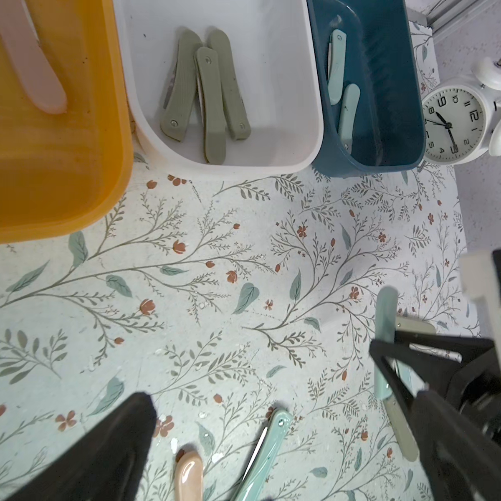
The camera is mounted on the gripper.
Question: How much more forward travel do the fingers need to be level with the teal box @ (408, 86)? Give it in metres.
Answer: About 0.373 metres

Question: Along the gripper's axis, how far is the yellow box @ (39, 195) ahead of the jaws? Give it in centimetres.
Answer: About 13.4 centimetres

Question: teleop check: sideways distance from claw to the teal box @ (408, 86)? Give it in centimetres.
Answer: Right 16.3 centimetres

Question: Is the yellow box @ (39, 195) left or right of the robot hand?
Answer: Left

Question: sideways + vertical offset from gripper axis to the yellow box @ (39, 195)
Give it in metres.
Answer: Left 0.180 metres and up 0.029 metres

